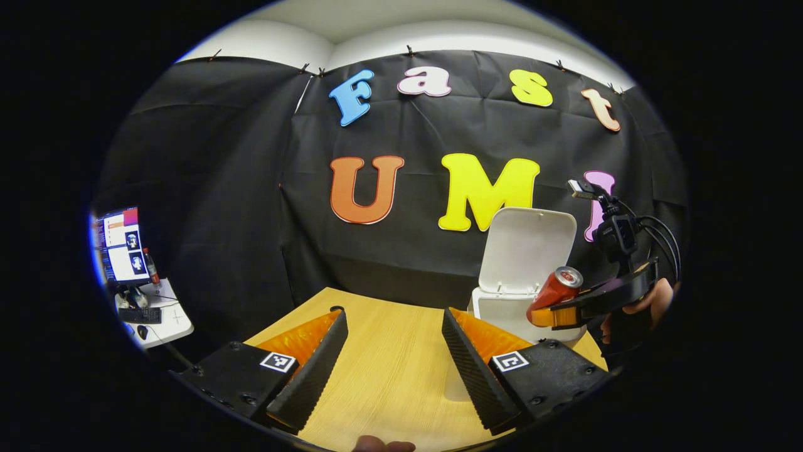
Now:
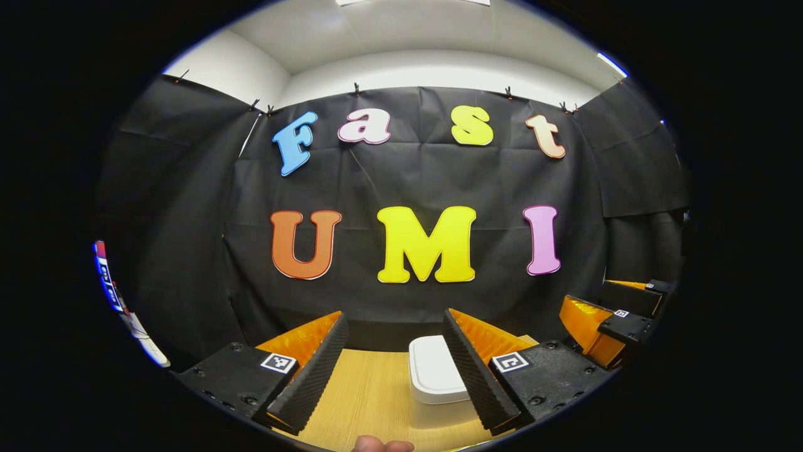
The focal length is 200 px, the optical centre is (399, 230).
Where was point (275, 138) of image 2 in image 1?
[331, 94]
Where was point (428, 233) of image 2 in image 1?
[492, 182]
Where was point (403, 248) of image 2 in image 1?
[466, 195]
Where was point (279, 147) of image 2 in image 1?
[337, 101]
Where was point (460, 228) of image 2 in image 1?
[524, 180]
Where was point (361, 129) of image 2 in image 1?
[421, 83]
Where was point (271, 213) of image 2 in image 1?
[331, 160]
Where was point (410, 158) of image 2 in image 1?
[473, 110]
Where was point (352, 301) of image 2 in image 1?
[409, 248]
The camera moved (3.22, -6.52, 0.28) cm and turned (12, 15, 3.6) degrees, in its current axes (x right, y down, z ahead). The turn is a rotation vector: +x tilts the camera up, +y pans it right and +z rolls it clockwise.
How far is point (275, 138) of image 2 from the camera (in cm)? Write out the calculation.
Match in image 1: (331, 94)
Lens distortion: too large to triangulate
Depth ~ 70.9 cm
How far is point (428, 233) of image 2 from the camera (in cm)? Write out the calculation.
Match in image 1: (492, 182)
Lens distortion: too large to triangulate
Depth ~ 68.4 cm
